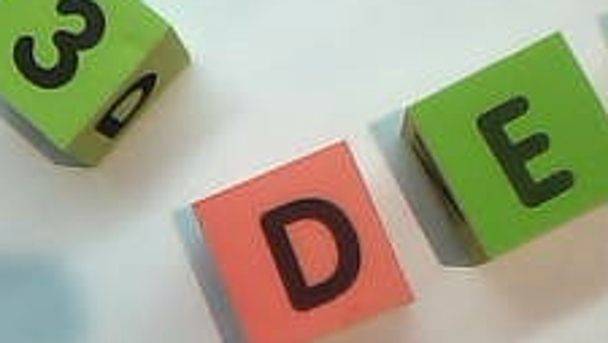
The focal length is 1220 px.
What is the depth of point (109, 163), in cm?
41.6
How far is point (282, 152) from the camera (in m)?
0.412
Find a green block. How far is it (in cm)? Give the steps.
Position in the image: (520, 144)
Endpoints: (441, 189), (602, 106)
Size in pixels = sqrt((602 - 441)**2 + (189 - 106)**2) = 181 px
Actual size ~ 5.2 cm
Distance from the camera = focal length * actual size / size in pixels = 1220 * 5.2 / 181 = 35.0 cm
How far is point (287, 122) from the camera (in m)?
0.414
